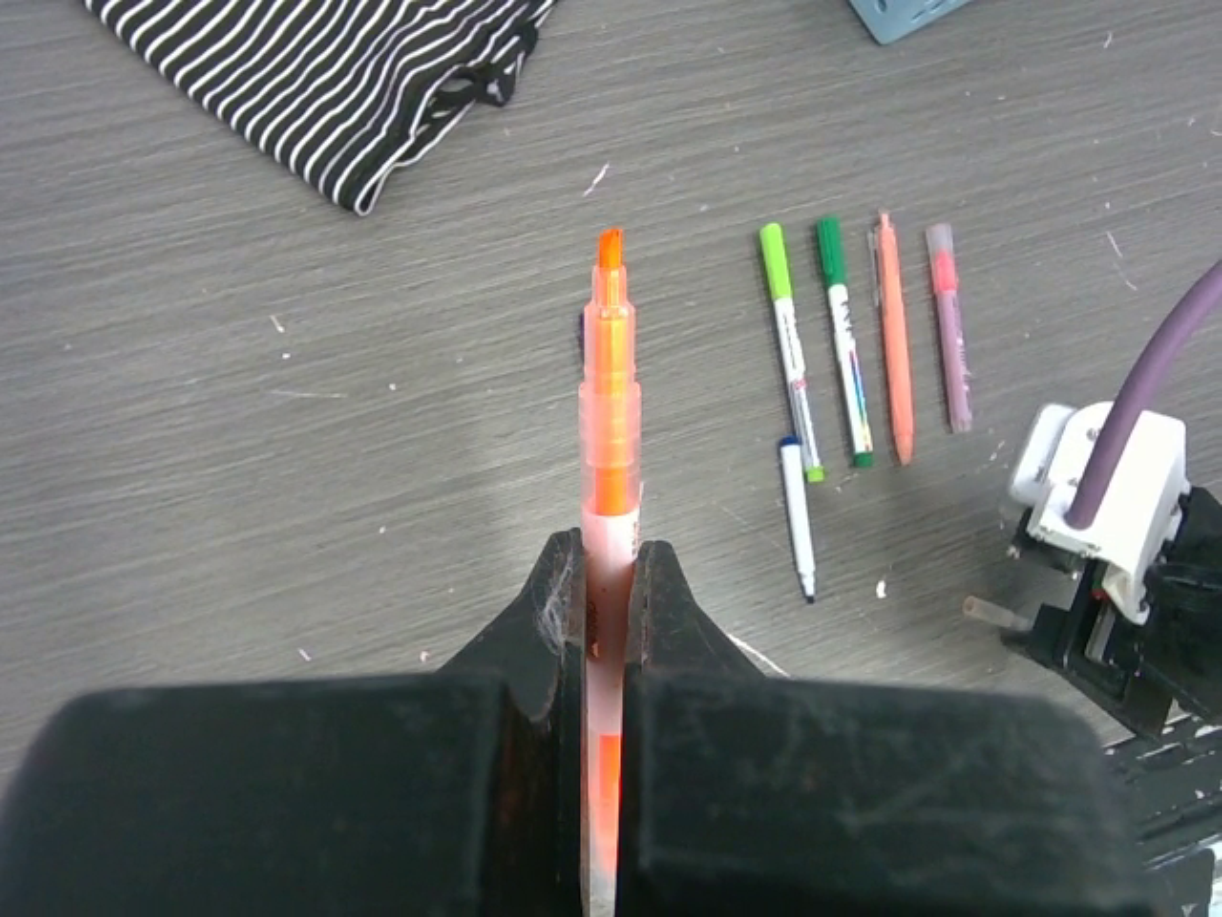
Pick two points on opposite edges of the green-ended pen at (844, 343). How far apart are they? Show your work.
Actual span ~ 13.7 cm
Opposite edges: (826, 219), (863, 464)
Apparent span = sqrt((863 - 826)**2 + (464 - 219)**2) = 248 px
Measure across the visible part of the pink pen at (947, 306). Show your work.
Actual span ~ 12.0 cm
Opposite edges: (937, 224), (963, 431)
Apparent span = sqrt((963 - 937)**2 + (431 - 224)**2) = 209 px
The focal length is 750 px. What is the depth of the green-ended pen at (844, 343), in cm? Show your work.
Depth = focal length * actual span / apparent span = 750 * 13.7 / 248 = 41.4 cm
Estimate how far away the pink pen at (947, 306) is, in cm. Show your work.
Depth = focal length * actual span / apparent span = 750 * 12.0 / 209 = 43.1 cm
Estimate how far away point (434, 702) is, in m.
0.04
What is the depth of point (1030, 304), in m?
0.43
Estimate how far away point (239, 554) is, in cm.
36.2
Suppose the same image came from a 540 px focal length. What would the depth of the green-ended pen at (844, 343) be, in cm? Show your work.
Depth = focal length * actual span / apparent span = 540 * 13.7 / 248 = 29.8 cm
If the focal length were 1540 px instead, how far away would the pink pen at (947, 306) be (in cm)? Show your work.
Depth = focal length * actual span / apparent span = 1540 * 12.0 / 209 = 88.4 cm
